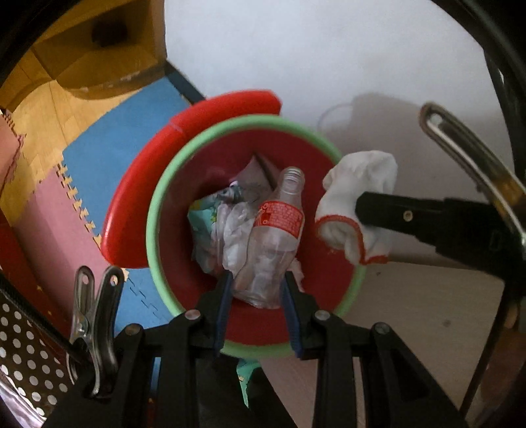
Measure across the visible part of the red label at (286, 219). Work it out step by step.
Actual size ~ 3.2 cm
Endpoints: (258, 211), (303, 224)
Size in pixels = sqrt((303 - 258)**2 + (224 - 211)**2) = 47 px
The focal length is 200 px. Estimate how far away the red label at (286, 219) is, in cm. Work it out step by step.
Distance = focal length * actual size / size in pixels = 200 * 3.2 / 47 = 13.6 cm
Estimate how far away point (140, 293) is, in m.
0.579
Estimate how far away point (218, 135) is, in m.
0.177
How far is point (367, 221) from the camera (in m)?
0.096
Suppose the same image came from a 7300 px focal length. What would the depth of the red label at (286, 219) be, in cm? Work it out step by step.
Distance = focal length * actual size / size in pixels = 7300 * 3.2 / 47 = 497.0 cm
